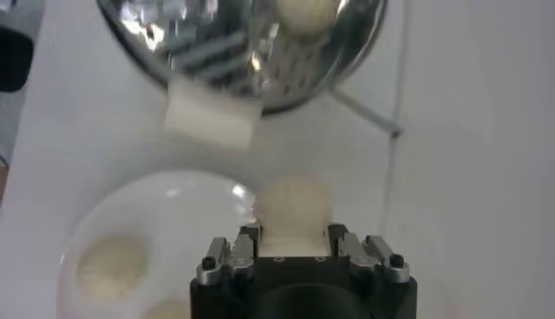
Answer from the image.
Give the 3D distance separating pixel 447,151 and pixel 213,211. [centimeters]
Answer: About 43.1 centimeters, straight-line.
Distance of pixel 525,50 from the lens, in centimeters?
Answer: That's 54.8 centimeters.
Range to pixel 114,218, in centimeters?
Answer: Depth: 38.0 centimeters.
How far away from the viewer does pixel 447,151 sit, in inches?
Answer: Looks like 20.7 inches.
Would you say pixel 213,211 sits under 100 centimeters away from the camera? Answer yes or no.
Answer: Yes.
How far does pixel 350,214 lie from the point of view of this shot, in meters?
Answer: The depth is 0.500 meters.
